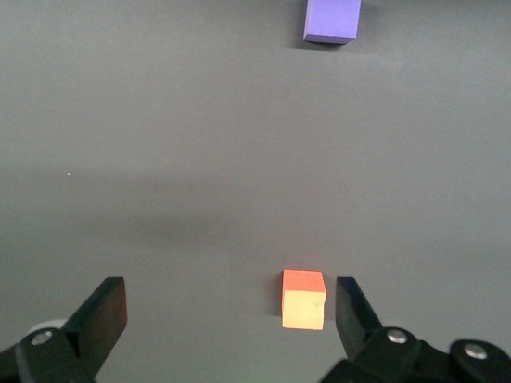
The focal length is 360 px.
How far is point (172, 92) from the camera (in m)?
0.54
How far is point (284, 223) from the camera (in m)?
0.57
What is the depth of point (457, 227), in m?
0.55
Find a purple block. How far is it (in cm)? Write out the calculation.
Pixel: (332, 4)
Edge pixels: (307, 11), (357, 16)
Apparent span = √((357 − 307)² + (16 − 11)²) = 50 px
Actual span ≈ 6.3 cm
Distance = focal length × actual span / apparent span = 360 × 6.3 / 50 = 45.4 cm
